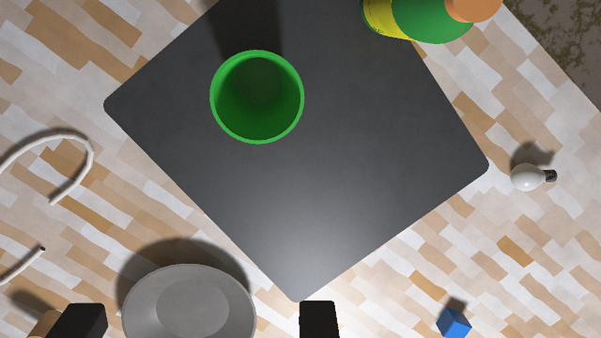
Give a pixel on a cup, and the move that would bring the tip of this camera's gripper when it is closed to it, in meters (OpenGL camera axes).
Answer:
(256, 97), offset (-0.022, 0.103, -0.331)

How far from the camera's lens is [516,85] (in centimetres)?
44.9

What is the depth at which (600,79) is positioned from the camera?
50.32 inches

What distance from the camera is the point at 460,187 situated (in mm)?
484

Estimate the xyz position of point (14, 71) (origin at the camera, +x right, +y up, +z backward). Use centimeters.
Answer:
(-26.8, 9.1, -40.5)

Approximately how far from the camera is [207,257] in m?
0.49

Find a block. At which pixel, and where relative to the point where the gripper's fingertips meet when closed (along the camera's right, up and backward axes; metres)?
(453, 324), offset (0.204, -0.154, -0.420)

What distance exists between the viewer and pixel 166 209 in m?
0.46

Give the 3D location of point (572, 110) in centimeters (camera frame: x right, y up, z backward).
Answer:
(29.2, 6.3, -46.4)

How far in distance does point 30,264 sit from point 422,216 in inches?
17.25

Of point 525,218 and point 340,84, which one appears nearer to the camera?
point 340,84

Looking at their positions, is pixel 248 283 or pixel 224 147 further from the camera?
pixel 248 283

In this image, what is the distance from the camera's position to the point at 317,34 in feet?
1.36

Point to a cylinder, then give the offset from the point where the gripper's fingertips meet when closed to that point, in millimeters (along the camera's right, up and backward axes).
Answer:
[44, 324], offset (-258, -138, -376)

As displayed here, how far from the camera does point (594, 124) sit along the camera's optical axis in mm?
471

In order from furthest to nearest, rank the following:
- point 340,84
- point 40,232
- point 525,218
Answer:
1. point 525,218
2. point 40,232
3. point 340,84

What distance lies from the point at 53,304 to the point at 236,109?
32.4 centimetres

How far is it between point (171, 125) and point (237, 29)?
0.378 feet

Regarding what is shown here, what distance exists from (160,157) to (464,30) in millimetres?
308

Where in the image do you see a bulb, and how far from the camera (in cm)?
(531, 176), 45.4 cm

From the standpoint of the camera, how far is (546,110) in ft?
1.51

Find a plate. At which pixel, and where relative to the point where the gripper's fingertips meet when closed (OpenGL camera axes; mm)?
(188, 305), offset (-109, -127, -407)
